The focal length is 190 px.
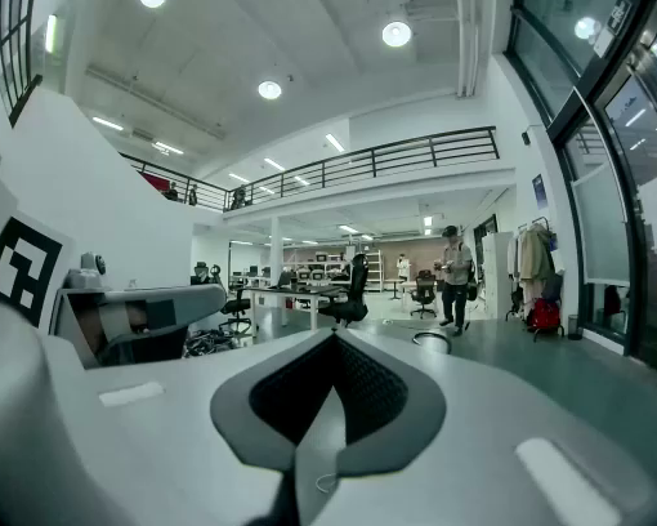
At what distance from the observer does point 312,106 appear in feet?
13.271

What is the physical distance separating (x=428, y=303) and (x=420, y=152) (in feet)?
10.658

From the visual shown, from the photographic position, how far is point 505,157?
7.272 feet

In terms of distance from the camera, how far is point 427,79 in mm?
2726

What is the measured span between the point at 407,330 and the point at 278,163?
7.291m

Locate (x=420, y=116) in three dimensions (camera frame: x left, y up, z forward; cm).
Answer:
(-194.0, 304.1, 310.6)

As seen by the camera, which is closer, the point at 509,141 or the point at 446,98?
the point at 509,141

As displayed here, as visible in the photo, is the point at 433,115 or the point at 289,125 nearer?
the point at 433,115

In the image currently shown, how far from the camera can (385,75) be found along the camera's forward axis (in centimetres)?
309.1

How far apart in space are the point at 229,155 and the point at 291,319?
589.9cm

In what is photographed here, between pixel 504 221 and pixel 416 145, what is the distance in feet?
7.912

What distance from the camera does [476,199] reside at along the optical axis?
142.11 inches

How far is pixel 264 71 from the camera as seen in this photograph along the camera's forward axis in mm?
3140

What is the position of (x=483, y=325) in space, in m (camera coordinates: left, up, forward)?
(-2.361, -1.045, 2.466)

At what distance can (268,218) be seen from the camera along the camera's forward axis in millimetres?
4687

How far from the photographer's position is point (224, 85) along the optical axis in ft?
11.116

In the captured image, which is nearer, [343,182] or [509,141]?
[509,141]

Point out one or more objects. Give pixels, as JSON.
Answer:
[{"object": "bystander", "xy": [455, 275]}]
